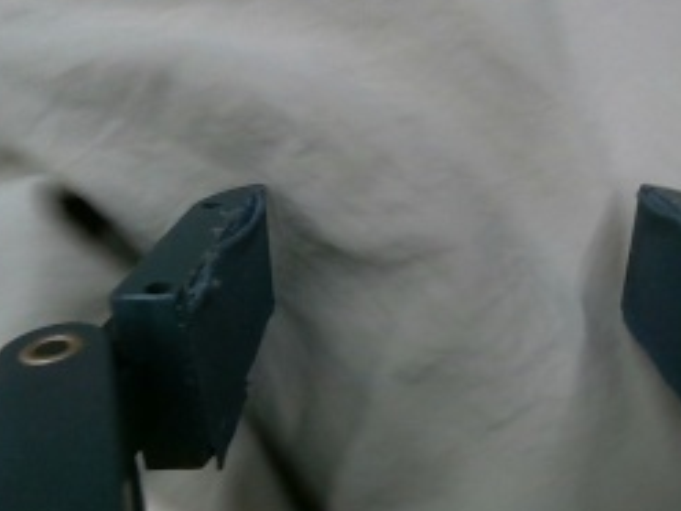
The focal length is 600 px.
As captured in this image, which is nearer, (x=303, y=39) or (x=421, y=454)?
(x=421, y=454)

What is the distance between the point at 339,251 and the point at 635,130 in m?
0.07

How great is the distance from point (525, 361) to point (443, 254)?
0.075ft

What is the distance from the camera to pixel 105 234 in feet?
0.38

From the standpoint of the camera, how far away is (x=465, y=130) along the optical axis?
114 mm

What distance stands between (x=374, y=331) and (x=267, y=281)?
0.02 m

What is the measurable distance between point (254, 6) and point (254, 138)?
1.32 inches

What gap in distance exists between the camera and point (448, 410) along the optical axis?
0.10 metres

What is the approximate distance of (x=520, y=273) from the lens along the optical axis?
0.336 feet

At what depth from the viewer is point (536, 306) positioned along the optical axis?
0.330 ft

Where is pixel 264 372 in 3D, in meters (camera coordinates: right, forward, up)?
(-0.012, 0.103, -0.020)

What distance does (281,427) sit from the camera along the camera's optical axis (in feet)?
0.32

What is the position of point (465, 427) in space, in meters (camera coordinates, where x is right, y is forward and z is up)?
(0.020, 0.095, -0.028)

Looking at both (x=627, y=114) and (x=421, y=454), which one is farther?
(x=627, y=114)

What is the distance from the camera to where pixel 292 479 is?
97mm

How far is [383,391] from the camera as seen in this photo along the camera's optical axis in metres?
0.10

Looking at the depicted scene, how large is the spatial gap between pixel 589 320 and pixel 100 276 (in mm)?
86

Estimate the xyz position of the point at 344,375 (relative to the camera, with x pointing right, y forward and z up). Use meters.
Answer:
(0.001, 0.100, -0.020)

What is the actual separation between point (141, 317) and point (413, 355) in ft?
0.15

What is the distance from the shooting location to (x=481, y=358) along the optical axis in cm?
9.8
